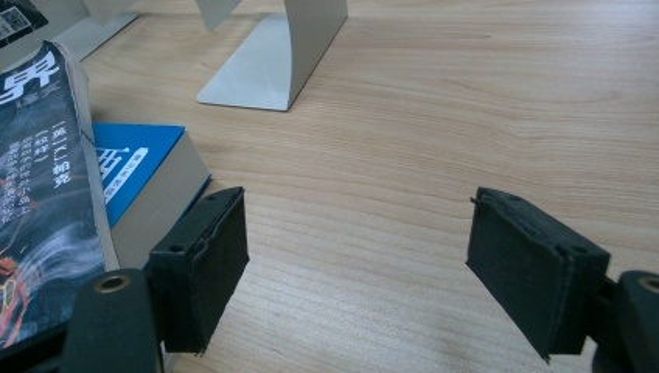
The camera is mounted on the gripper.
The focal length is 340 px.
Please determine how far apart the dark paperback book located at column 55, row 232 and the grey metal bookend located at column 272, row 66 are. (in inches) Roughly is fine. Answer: The dark paperback book located at column 55, row 232 and the grey metal bookend located at column 272, row 66 sit about 8in from each other.
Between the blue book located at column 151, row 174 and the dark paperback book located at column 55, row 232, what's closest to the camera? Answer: Measured from the camera, the closer of the blue book located at column 151, row 174 and the dark paperback book located at column 55, row 232 is the dark paperback book.
